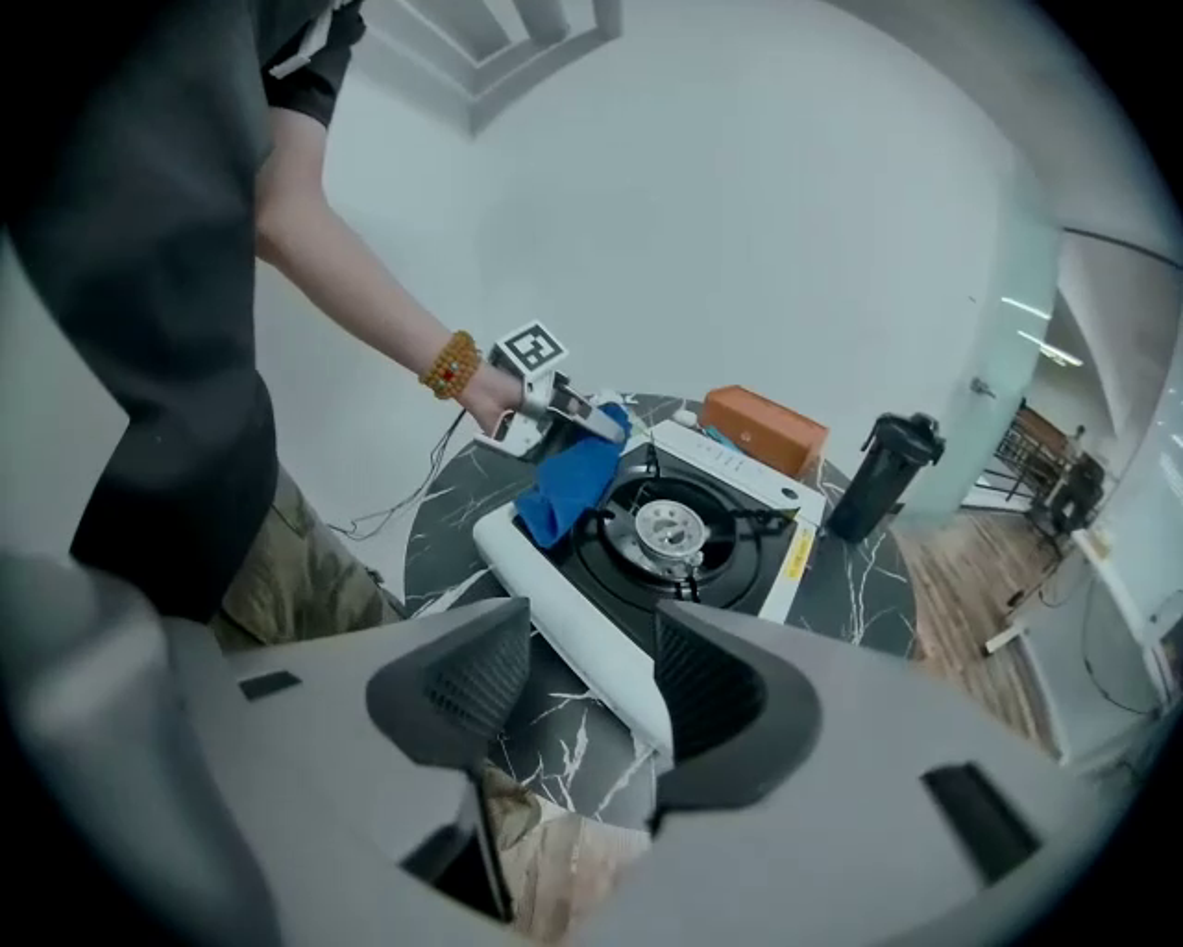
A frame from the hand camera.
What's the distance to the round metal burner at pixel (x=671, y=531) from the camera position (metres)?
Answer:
In this image, the depth of the round metal burner at pixel (x=671, y=531) is roughly 0.257 metres.
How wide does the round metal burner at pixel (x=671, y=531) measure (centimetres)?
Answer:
The physical width of the round metal burner at pixel (x=671, y=531) comes out to 6.8 centimetres.
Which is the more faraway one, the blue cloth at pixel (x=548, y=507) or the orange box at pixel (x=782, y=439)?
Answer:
Out of the blue cloth at pixel (x=548, y=507) and the orange box at pixel (x=782, y=439), the one further from the camera is the orange box.
